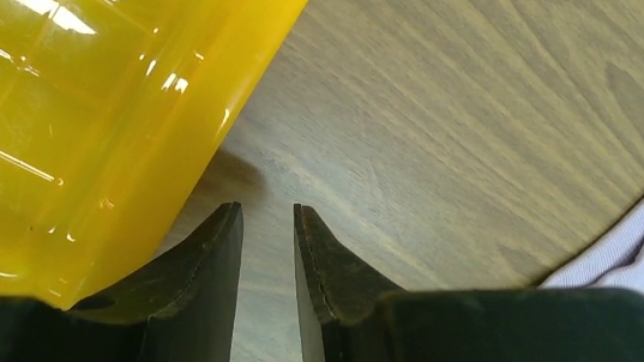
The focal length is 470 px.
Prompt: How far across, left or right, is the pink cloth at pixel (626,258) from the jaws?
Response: Right by 17.8 centimeters

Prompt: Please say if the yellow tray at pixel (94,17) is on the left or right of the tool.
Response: Left

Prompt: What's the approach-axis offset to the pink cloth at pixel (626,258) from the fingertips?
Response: 2.8 centimeters

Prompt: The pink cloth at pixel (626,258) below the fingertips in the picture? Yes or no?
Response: Yes

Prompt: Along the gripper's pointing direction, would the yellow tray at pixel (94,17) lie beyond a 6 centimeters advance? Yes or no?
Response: No

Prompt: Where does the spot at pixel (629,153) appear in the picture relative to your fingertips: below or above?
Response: Above

